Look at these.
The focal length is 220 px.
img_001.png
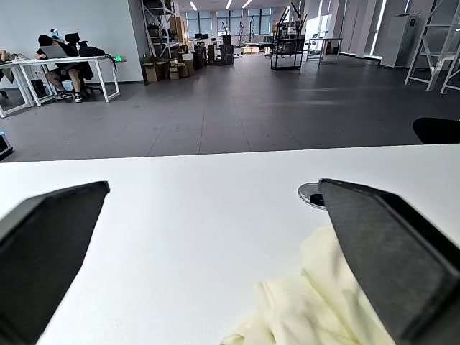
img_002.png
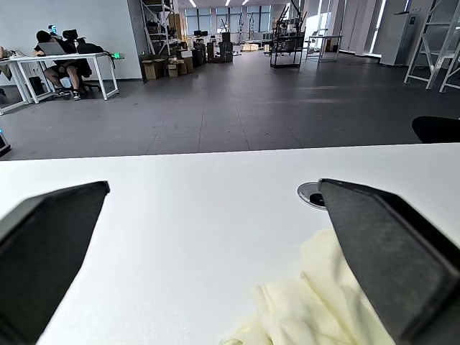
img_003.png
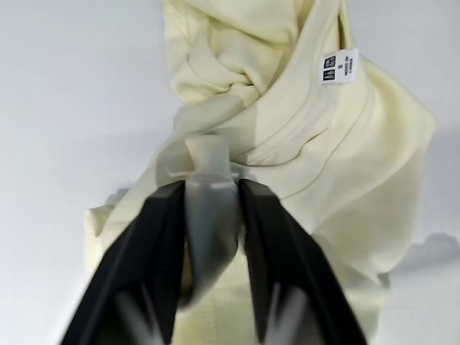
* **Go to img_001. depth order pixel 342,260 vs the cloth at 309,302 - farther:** Pixel 342,260
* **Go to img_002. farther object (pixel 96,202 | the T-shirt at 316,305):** The T-shirt at 316,305
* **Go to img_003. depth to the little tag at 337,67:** 13 cm
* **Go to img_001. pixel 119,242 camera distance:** 26 cm
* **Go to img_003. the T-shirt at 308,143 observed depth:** 13 cm
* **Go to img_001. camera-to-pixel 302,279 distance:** 21 cm
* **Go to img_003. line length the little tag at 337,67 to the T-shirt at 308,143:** 5 cm
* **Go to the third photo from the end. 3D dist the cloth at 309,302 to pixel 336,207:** 14 cm
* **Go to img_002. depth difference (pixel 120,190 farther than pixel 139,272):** 12 cm
